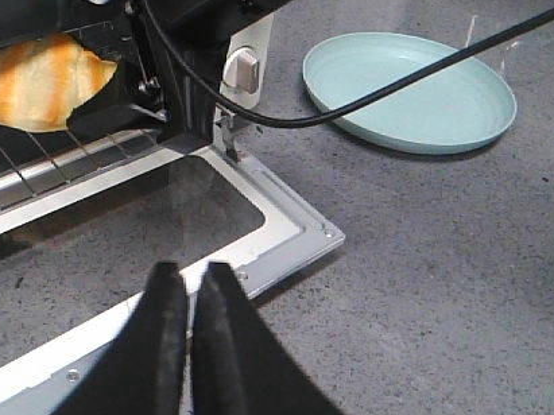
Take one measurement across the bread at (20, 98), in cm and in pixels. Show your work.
Real size ≈ 5.7 cm
Edges: (7, 49), (28, 129)
Apparent size = √((28 - 7)² + (129 - 49)²) = 83 px
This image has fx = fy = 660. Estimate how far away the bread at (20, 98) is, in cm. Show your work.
Distance = focal length · real size / apparent size = 660 · 5.7 / 83 = 45.3 cm
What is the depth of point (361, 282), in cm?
46.1
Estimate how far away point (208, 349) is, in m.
0.087
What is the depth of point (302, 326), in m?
0.427
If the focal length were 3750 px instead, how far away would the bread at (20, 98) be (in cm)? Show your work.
Distance = focal length · real size / apparent size = 3750 · 5.7 / 83 = 257.5 cm
